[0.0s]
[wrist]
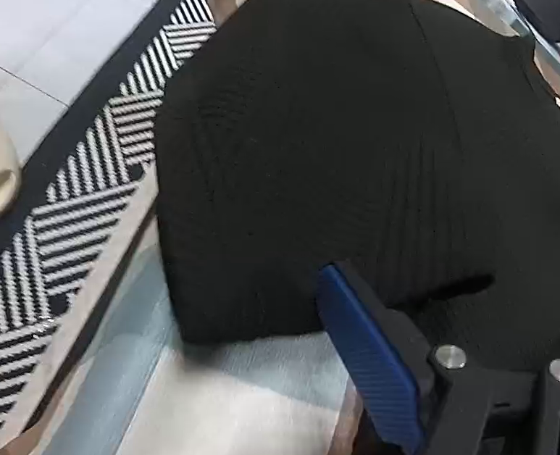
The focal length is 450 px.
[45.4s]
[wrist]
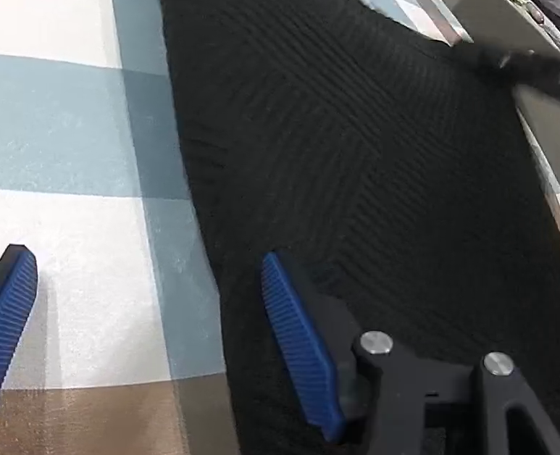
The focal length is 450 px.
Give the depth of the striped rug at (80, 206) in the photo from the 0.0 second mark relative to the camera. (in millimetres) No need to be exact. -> 699 millimetres.
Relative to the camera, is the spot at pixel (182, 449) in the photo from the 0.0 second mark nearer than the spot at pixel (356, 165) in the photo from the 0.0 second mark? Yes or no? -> Yes.
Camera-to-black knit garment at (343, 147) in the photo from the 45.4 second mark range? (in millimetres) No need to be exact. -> 221 millimetres.
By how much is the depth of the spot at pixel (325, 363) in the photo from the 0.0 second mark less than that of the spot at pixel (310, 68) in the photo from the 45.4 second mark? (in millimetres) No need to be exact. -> 45 millimetres.
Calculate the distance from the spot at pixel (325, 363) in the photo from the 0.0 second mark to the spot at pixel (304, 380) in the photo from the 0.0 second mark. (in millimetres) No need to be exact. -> 12 millimetres.
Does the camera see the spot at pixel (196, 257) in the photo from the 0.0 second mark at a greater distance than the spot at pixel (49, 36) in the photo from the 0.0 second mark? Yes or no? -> No.
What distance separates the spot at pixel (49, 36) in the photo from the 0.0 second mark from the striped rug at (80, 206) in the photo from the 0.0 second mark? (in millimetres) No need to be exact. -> 451 millimetres.
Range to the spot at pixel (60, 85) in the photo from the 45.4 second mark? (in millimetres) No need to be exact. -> 174 millimetres.
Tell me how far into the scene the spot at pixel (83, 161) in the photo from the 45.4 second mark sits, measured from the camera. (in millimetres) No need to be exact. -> 165 millimetres.
